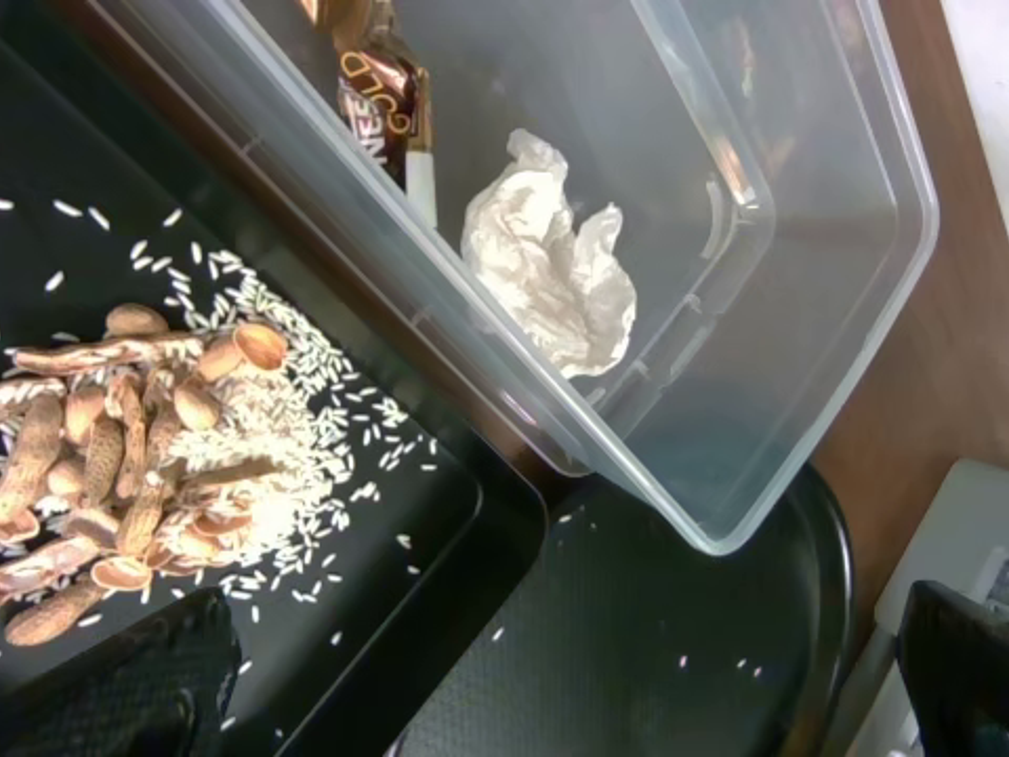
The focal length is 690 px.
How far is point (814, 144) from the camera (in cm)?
31.0
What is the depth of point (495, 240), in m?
0.245
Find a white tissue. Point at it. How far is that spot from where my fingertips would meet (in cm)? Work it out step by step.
Where the fingertips would meet: pixel (566, 621), depth ≈ 9.5 cm
White tissue: pixel (551, 272), depth ≈ 25.3 cm
Ahead = object depth - fingertip depth = 25.3 - 9.5 = 15.8 cm
Right of the fingertips ≈ -0.7 cm
Down from the fingertips ≈ -7.4 cm
Straight-line distance = √(ahead² + right² + down²) = √(15.8² + (-0.7)² + (-7.4)²) = 17.5 cm
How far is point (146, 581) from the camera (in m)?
0.232
